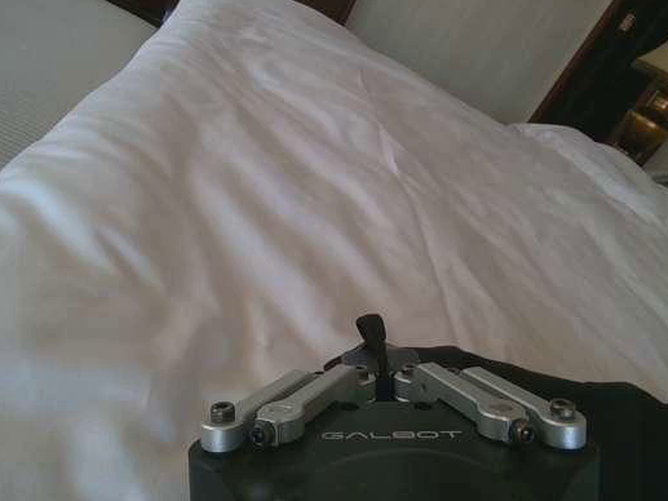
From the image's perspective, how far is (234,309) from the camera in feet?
0.895

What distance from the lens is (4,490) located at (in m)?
0.156

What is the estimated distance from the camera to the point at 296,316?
294 mm

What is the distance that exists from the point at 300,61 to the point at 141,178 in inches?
21.24

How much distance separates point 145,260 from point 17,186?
0.308 feet

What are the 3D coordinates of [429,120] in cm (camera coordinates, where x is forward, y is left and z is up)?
(88.3, -16.8, 22.7)

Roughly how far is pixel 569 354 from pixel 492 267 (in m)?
0.101

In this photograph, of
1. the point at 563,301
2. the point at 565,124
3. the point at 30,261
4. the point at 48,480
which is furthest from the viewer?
the point at 565,124

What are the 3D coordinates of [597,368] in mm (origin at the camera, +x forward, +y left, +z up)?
(439, -231, -104)

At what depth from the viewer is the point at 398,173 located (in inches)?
22.22

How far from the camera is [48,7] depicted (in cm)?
98.5

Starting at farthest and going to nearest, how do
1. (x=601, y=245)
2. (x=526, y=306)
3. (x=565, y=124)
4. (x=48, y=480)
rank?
1. (x=565, y=124)
2. (x=601, y=245)
3. (x=526, y=306)
4. (x=48, y=480)

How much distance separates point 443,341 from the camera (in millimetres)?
339

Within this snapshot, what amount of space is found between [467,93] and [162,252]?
3490mm

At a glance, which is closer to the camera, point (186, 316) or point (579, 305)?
point (186, 316)

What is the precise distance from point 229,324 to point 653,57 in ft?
8.362

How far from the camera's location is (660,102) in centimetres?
225.9

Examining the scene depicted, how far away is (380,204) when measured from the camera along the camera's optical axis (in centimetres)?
46.2

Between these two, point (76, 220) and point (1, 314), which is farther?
point (76, 220)

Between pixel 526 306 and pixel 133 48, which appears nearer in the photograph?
pixel 526 306

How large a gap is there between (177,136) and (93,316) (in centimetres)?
22.2

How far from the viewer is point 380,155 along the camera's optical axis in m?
0.597

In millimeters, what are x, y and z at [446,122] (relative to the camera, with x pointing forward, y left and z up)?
(933, -208, 238)
